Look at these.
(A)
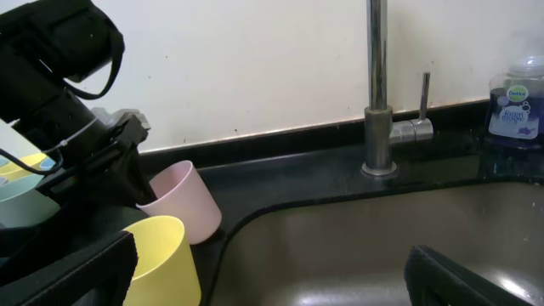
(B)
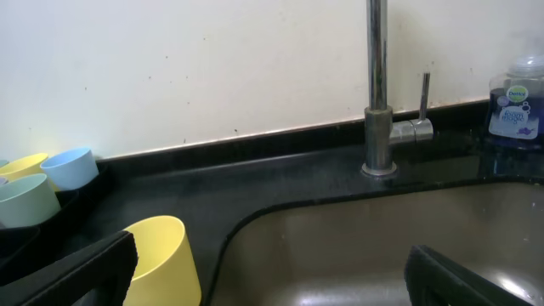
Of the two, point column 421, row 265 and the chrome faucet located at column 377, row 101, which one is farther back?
the chrome faucet located at column 377, row 101
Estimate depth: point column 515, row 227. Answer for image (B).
about 0.373 m
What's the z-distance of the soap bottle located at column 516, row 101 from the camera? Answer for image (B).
about 0.397 m
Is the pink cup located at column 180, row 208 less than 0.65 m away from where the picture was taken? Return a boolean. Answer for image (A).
true
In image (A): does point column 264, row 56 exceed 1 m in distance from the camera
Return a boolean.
false
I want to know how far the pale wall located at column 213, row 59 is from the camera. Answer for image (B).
about 0.471 m
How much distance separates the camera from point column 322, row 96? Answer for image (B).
about 0.489 m
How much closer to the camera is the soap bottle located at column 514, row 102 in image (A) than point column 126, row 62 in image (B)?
0.082 m
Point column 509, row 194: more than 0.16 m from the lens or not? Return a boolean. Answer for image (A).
true
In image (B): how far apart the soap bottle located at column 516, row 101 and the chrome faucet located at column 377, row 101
about 0.206 m
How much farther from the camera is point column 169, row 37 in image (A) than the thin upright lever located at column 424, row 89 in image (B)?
0.086 m
